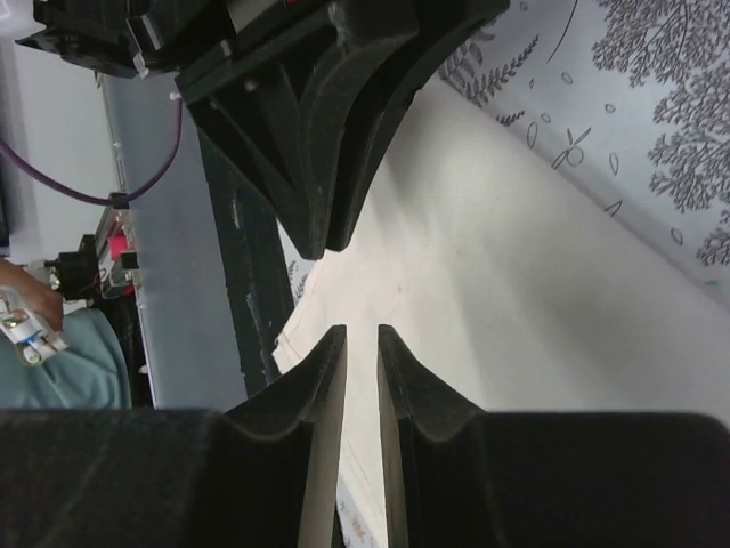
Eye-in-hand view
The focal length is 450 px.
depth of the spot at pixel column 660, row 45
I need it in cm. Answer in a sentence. The camera is separated from the spot at pixel column 660, row 45 by 14.4 centimetres.
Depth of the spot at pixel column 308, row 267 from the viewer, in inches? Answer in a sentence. Looking through the camera, the spot at pixel column 308, row 267 is about 12.9 inches away.
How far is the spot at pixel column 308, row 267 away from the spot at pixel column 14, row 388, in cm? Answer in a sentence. The straight-line distance between the spot at pixel column 308, row 267 and the spot at pixel column 14, row 388 is 88.3 centimetres.
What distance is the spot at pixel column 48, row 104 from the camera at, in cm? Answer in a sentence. From where the picture was taken, the spot at pixel column 48, row 104 is about 202.8 centimetres away.
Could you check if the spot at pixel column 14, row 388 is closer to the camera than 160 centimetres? yep
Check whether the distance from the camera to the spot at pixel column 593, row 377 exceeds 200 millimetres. nope
